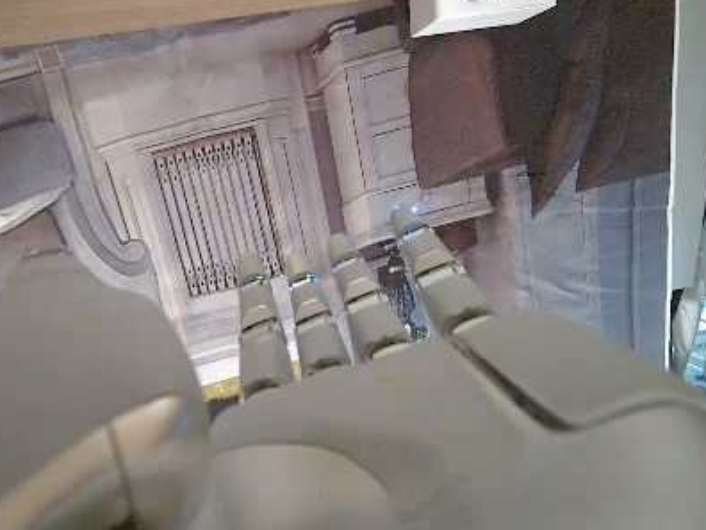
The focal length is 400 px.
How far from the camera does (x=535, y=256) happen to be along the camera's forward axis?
0.65m

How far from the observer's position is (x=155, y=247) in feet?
1.61

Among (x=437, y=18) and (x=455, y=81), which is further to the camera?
(x=455, y=81)

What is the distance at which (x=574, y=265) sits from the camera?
676 mm

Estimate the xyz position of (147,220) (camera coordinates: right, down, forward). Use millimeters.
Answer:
(-274, -55, 482)

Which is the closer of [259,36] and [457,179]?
[259,36]

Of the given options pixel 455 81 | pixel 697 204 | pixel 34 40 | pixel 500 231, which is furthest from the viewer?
pixel 697 204

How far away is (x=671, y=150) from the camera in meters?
0.65

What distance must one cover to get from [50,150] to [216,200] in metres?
0.21

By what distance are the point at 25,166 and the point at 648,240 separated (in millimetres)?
871

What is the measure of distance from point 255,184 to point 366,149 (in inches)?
5.95

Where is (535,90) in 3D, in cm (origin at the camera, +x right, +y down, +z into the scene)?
(23.8, -21.9, 60.9)

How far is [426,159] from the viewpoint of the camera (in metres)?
0.56

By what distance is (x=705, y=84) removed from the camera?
1.53m

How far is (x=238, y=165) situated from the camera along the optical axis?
504mm

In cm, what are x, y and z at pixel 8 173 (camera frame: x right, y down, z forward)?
(-42.4, -10.4, 41.0)

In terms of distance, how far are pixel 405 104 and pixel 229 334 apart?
1.218ft

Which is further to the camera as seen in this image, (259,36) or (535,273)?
(535,273)

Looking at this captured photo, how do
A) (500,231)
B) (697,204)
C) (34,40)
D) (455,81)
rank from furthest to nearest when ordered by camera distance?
(697,204) > (500,231) > (455,81) > (34,40)

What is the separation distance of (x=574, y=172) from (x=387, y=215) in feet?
0.92

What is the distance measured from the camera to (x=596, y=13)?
0.60 metres

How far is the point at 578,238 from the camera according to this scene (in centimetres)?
67.1

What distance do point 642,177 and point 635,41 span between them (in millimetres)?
167
